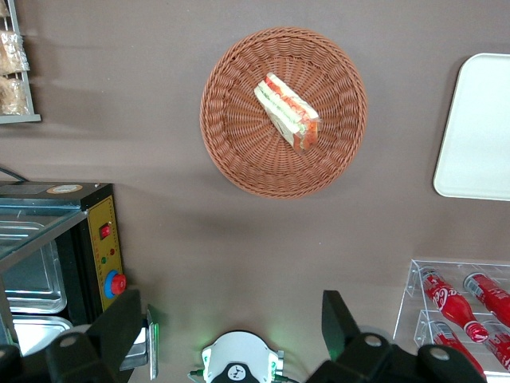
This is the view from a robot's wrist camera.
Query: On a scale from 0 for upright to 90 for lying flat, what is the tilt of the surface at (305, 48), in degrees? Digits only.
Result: 32
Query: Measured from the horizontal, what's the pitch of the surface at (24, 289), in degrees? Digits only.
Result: 6
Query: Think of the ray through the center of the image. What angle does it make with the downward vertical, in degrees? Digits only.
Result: 17
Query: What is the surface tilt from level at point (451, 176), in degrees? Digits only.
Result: 0
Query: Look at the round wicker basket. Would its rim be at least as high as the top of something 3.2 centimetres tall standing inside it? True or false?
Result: true
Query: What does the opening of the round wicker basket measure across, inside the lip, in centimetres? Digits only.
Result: 27.8
